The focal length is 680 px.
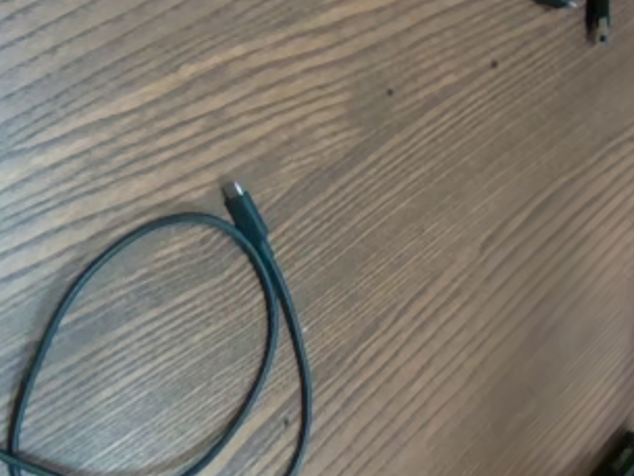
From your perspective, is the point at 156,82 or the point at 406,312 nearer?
the point at 156,82

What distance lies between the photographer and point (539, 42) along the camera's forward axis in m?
0.466

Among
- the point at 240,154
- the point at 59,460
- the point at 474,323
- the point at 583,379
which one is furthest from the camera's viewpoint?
the point at 583,379

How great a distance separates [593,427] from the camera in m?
0.503

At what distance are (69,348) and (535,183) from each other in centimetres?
31.9

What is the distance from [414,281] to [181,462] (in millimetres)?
169

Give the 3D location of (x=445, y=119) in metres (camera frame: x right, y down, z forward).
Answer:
(0.073, -0.068, 0.413)

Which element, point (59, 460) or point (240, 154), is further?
point (240, 154)

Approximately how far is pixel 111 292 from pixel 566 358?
331 millimetres

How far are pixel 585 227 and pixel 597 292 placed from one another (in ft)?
0.157

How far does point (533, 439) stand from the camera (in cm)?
46.1

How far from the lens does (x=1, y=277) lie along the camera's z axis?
0.844ft

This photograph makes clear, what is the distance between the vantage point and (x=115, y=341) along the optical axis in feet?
0.938

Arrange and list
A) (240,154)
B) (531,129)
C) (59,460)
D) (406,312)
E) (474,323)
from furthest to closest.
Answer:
(531,129), (474,323), (406,312), (240,154), (59,460)

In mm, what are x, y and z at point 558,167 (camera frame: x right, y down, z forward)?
(157, -46, 478)

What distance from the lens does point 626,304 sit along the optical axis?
527 mm

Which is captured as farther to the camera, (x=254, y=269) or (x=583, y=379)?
(x=583, y=379)

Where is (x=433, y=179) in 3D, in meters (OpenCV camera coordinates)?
(0.065, -0.033, 0.406)

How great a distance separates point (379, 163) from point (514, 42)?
5.46 inches

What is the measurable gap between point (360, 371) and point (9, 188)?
0.206m

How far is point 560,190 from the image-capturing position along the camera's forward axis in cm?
47.8

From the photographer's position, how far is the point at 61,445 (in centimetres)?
27.0

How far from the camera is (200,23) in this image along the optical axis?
31.6 cm
